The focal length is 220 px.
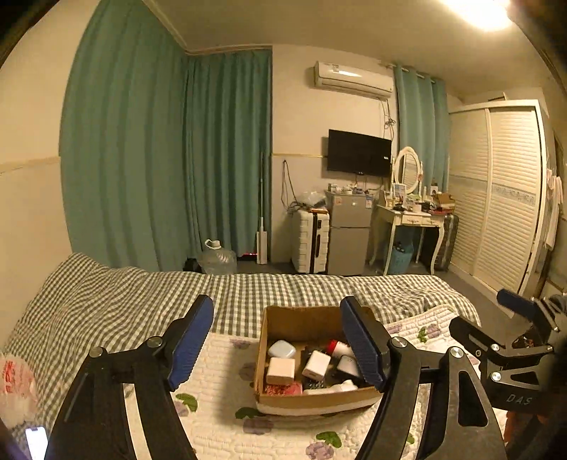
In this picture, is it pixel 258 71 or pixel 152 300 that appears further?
pixel 258 71

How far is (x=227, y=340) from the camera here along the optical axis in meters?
0.43

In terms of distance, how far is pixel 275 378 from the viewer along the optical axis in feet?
1.10

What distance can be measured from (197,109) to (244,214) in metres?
1.28

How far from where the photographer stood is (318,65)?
1617mm

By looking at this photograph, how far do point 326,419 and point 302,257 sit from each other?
168.9cm

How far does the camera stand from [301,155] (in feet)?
6.79

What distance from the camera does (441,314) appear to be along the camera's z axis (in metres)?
0.43

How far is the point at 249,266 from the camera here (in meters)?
2.33

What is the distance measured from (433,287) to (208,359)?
716mm

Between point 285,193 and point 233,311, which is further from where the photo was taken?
point 285,193

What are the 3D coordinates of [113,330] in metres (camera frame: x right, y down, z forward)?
(-0.361, 0.197, 0.359)

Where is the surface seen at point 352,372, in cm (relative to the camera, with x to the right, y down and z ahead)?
(14.2, 23.9, 33.2)

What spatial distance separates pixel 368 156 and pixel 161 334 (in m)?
2.28

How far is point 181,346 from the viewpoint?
7.7 cm

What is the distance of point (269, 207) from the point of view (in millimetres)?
2241

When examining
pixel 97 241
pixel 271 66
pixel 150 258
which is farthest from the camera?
pixel 271 66

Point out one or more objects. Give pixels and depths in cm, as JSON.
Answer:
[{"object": "teal curtains", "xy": [159, 159], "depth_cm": 151.2}]
